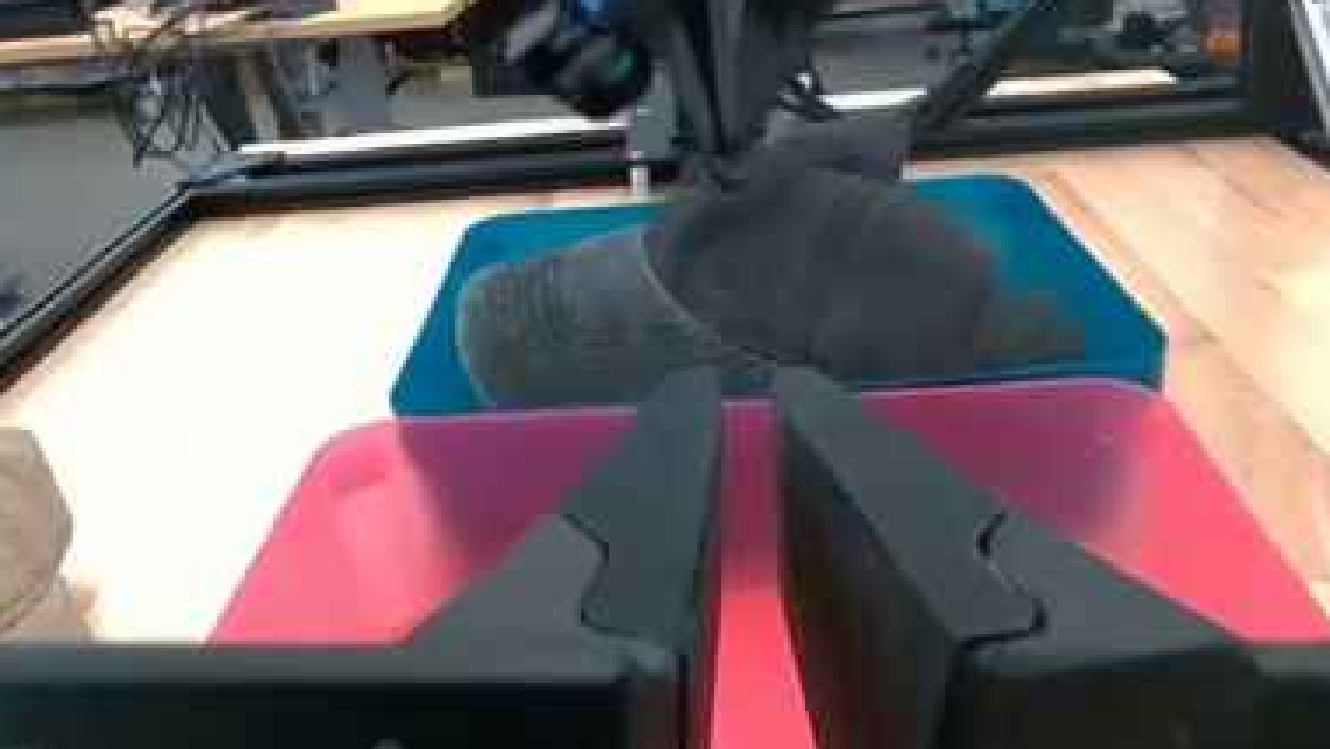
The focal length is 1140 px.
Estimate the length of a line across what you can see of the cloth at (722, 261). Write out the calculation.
Real size ≈ 19.8 cm
Edge pixels: (476, 279), (985, 242)
Size in the image = √((985 − 476)² + (279 − 242)²) = 510 px
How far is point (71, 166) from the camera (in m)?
3.980
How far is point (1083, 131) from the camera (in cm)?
80.0
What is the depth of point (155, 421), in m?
0.545
